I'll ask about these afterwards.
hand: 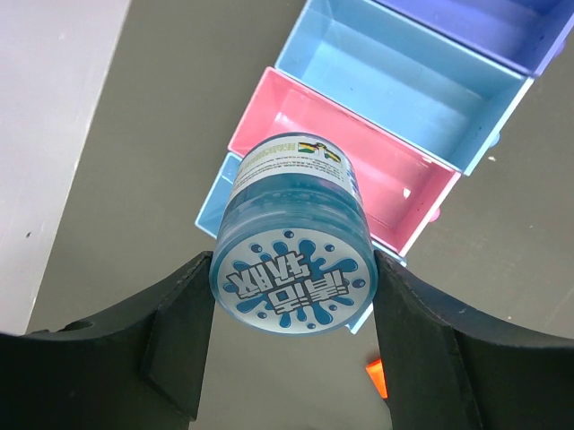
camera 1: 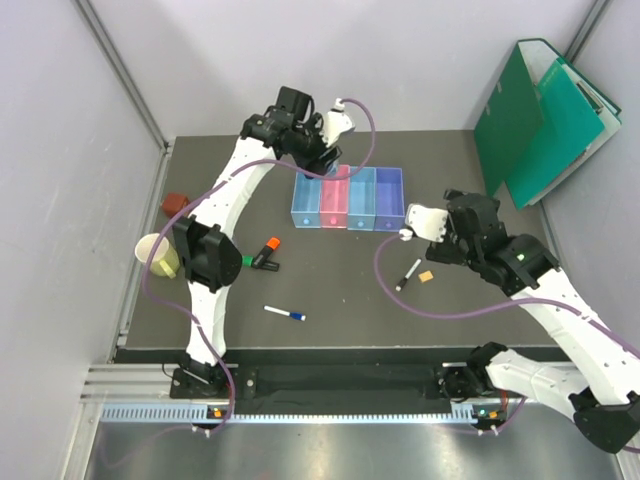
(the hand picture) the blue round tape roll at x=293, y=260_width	56 mm
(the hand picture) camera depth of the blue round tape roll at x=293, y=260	121 mm
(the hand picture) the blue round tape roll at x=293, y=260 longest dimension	88 mm
